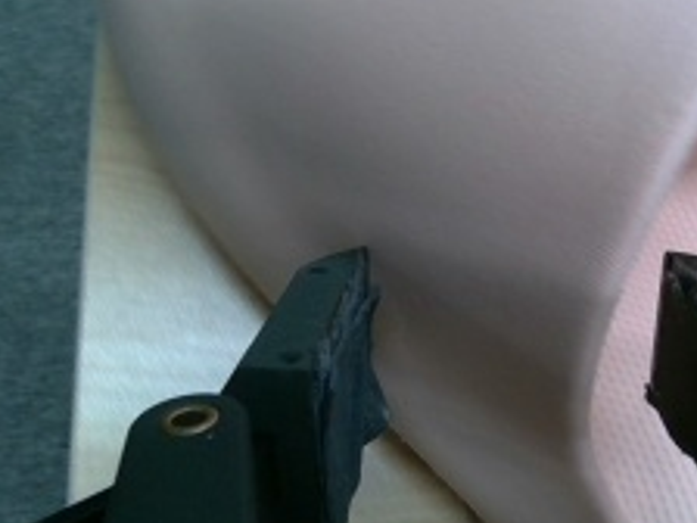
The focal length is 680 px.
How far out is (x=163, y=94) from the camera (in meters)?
0.140

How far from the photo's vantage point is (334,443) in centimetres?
7.8

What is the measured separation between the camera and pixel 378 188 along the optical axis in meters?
0.100

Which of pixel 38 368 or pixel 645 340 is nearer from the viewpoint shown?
pixel 645 340

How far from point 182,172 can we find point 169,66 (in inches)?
0.79

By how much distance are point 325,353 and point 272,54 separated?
0.210ft

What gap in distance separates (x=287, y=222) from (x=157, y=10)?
0.186ft

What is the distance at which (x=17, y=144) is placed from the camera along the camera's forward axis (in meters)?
0.913

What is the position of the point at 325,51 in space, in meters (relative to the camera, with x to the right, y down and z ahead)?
(-0.003, -0.034, 0.114)

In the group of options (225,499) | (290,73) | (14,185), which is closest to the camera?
(225,499)

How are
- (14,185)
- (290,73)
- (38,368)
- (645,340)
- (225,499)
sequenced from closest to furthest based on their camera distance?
(225,499) → (290,73) → (645,340) → (38,368) → (14,185)

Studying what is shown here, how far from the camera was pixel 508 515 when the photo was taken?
0.121m

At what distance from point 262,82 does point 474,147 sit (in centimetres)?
4.3

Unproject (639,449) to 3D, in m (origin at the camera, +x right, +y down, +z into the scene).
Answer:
(0.057, 0.037, 0.124)

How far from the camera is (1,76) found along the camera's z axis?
3.095 ft

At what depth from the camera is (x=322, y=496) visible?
0.246 ft

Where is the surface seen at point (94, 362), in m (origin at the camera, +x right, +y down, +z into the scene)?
(-0.045, 0.019, 0.130)

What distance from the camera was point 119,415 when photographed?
0.127m

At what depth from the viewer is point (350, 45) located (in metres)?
0.111

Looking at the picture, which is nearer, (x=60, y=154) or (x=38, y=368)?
(x=38, y=368)

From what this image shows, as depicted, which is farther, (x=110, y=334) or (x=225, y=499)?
(x=110, y=334)

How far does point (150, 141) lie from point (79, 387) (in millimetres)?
51

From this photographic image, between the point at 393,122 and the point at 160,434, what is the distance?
59mm
